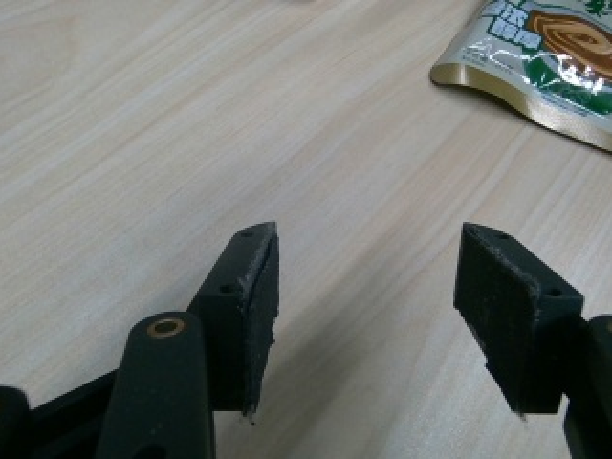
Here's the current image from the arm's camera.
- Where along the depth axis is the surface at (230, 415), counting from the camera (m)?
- 0.124 m
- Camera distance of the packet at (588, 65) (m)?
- 0.178 m
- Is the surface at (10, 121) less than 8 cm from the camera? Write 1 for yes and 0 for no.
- 0
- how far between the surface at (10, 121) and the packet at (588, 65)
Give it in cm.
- 23.7 cm
